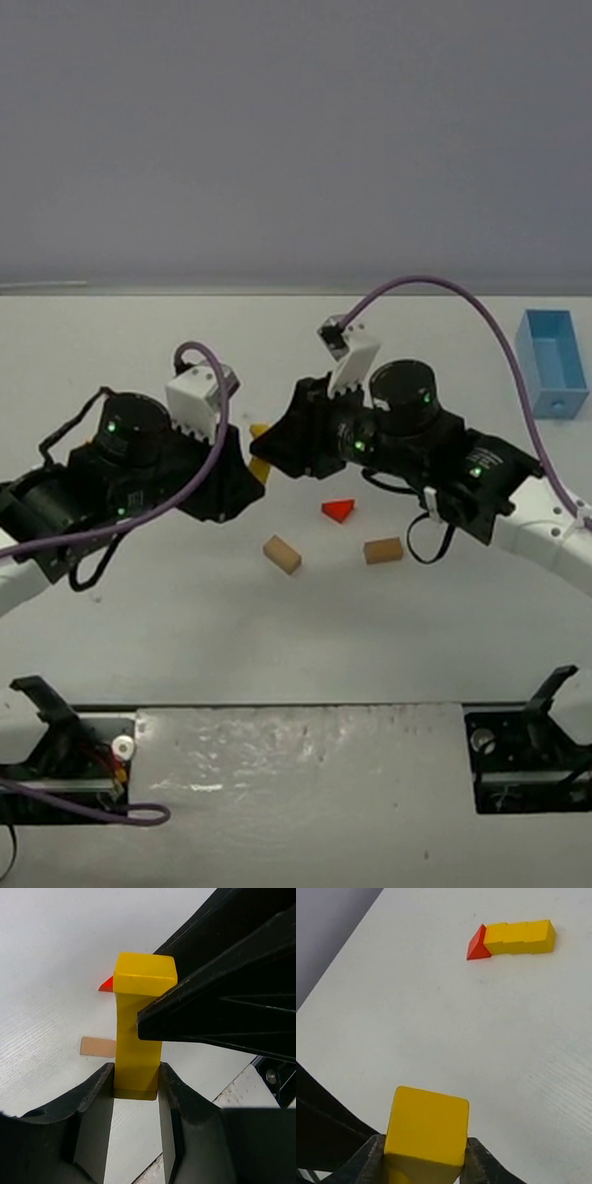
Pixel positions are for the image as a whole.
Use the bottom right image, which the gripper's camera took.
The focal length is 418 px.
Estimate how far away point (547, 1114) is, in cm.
40.6
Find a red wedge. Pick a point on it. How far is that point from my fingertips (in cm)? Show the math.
Where the fingertips would meet: pixel (423, 1145), depth ≈ 14.9 cm
Red wedge: pixel (477, 944), depth ≈ 48.4 cm
Ahead = object depth − fingertip depth = 48.4 − 14.9 = 33.5 cm
Right of the fingertips ≈ 6.3 cm
Down from the fingertips ≈ -18.7 cm
Total distance = √(ahead² + right² + down²) = √(33.5² + 6.3² + (-18.7)²) = 38.9 cm
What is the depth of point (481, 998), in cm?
48.7
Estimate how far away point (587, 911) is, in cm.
44.5
